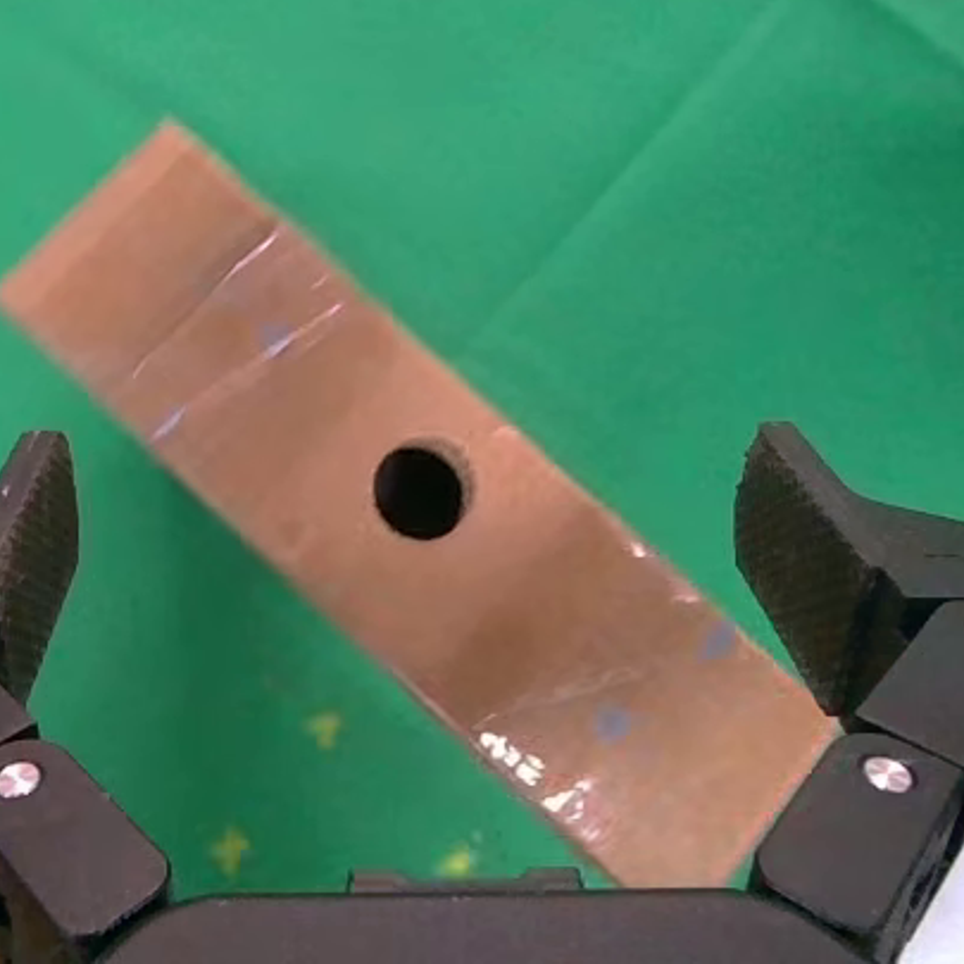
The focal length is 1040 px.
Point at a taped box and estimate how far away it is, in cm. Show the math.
Position in the image: (396, 498)
Opposite edges: (329, 618), (508, 424)
Apparent size = sqrt((508 - 329)^2 + (618 - 424)^2) = 264 px
True size ≈ 5.1 cm
Depth = focal length * true size / apparent size = 1040 * 5.1 / 264 = 20.1 cm
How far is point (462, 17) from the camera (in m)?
0.466
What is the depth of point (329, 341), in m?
0.203
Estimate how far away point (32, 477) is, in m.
0.142
